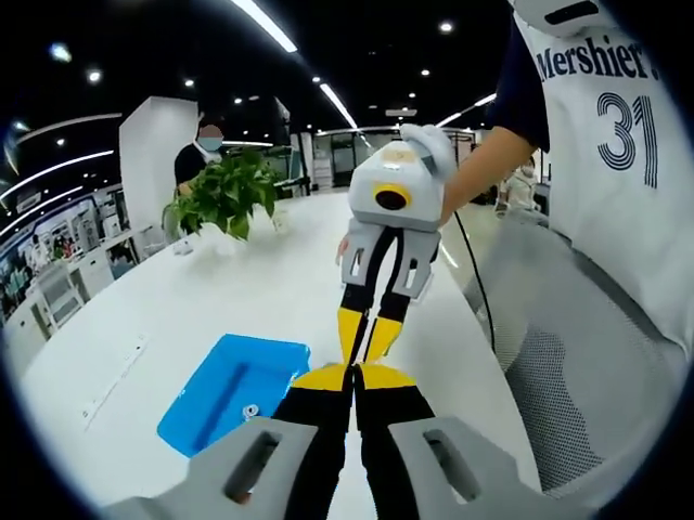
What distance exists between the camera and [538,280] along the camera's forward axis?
0.249m

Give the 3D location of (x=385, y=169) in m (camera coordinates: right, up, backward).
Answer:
(0.025, 0.064, -0.149)

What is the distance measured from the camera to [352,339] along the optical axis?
0.172 metres

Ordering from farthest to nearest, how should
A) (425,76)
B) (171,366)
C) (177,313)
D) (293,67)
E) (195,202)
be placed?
(425,76)
(293,67)
(195,202)
(177,313)
(171,366)

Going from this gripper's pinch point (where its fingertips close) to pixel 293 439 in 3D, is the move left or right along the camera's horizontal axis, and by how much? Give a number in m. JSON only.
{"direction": "left", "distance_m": 0.019}

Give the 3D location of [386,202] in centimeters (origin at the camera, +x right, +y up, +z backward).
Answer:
(2.8, 4.4, -16.4)

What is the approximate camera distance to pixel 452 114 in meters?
4.298

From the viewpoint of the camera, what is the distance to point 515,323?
27.3 centimetres

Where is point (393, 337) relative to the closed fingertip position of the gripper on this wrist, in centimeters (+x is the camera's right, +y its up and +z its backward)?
(3.0, 0.0, -5.2)

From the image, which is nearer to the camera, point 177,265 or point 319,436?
point 319,436

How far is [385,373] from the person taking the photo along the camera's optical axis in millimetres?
95

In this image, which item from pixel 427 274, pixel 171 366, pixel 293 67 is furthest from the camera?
pixel 293 67

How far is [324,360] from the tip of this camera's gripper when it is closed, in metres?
0.178

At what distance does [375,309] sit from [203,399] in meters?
0.290

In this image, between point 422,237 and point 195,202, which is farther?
point 195,202

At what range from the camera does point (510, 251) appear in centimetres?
30.6

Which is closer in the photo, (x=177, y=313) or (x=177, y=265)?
(x=177, y=313)

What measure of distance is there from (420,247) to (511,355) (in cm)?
23.5

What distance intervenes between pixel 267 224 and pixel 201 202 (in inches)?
18.38

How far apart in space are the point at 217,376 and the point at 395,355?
8.87 inches

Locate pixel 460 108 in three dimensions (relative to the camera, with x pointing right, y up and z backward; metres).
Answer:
(2.601, 3.564, -4.009)

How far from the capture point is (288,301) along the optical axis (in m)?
0.409

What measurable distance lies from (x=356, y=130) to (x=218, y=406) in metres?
5.712

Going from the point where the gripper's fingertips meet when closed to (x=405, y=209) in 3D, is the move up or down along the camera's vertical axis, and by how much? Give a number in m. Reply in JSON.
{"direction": "up", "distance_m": 0.098}

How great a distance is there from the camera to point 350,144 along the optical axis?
4966 mm

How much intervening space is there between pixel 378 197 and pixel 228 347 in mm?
248

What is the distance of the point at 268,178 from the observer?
61.7cm
